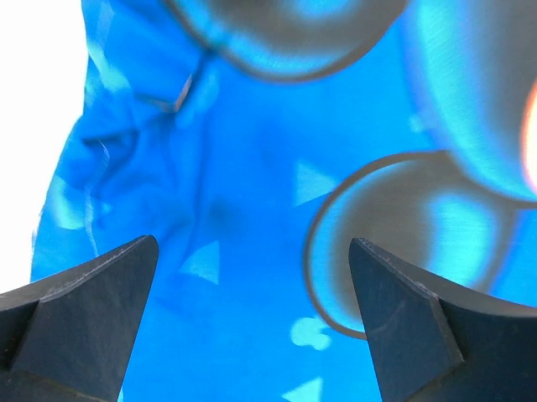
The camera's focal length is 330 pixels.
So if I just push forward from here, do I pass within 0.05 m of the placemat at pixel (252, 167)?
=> yep
